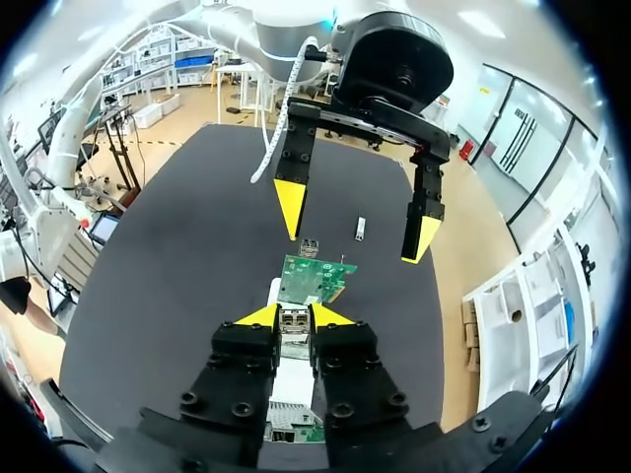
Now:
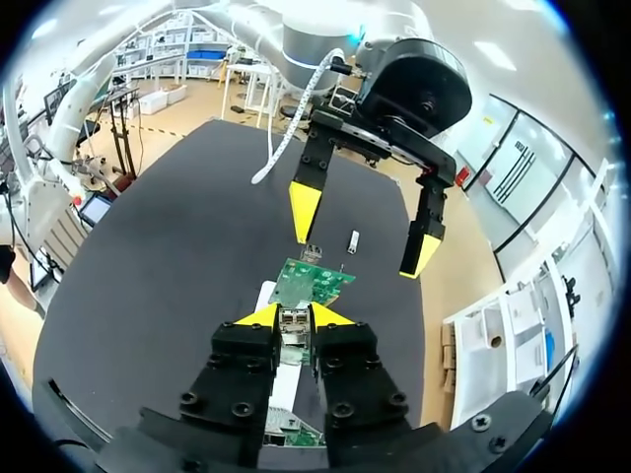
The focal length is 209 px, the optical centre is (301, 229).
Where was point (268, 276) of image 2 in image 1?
[273, 273]
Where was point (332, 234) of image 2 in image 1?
[337, 223]
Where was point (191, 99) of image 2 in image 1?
[185, 106]
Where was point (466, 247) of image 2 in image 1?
[479, 222]
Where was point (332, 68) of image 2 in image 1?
[306, 57]
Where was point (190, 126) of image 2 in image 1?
[187, 134]
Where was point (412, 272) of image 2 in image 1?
[413, 257]
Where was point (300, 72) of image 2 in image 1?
[280, 66]
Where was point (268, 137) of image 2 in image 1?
[264, 134]
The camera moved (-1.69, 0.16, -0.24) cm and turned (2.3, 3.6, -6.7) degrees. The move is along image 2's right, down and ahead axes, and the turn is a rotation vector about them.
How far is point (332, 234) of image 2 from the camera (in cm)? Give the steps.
Match in image 1: (337, 223)
Lens distortion: small
Without the rotation = (337, 223) rotated by (-2.3, -3.6, 6.7) degrees = (324, 235)
Parallax in x = 324 − 332 = -8 px, too small to triangulate
Depth ≈ 41.9 cm
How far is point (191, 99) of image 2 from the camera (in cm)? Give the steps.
Match in image 1: (185, 106)
Lens distortion: too large to triangulate
Depth ≈ 246.6 cm
